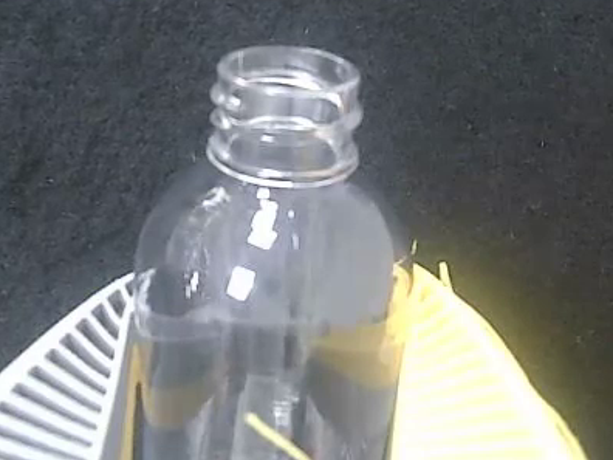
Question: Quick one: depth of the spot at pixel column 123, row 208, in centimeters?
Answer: Looks like 21.0 cm.

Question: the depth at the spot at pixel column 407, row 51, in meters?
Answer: Maybe 0.243 m.

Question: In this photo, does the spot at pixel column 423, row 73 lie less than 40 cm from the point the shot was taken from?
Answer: Yes.

